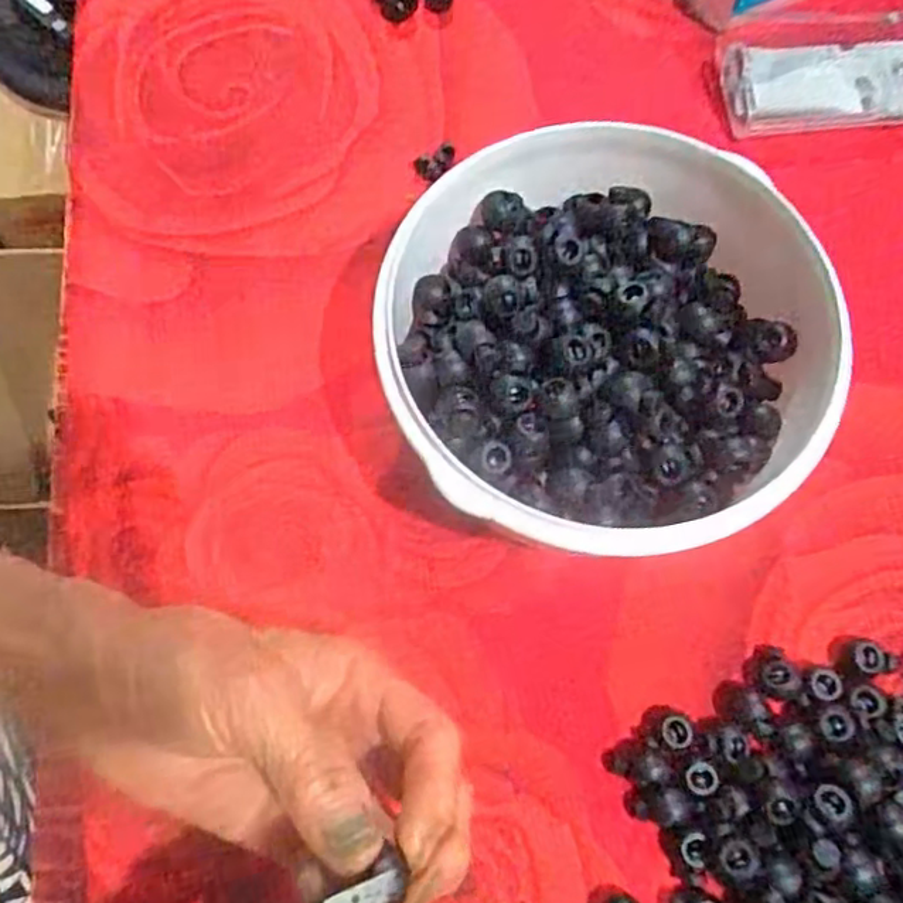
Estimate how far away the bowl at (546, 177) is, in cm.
31.5
